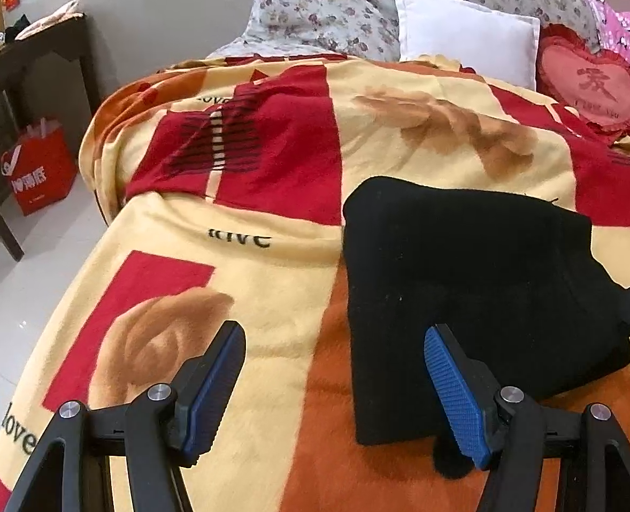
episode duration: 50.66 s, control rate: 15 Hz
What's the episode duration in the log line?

The episode duration is 50.66 s.

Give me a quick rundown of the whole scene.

Two dark gripper fingers with blue pads reach over a bed covered in a red, cream and orange patterned spread. A piece of black fabric lies on it, with a white pillow and a red heart-shaped cushion toward the back. On the left there's a dark table and a bag on a pale shiny floor.

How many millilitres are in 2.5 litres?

There are 2500 millilitres in 2.5 litres.

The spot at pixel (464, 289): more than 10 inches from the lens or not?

no

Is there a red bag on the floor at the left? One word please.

Yes

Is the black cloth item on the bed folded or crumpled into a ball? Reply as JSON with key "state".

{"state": "folded"}

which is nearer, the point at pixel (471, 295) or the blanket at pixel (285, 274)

the point at pixel (471, 295)

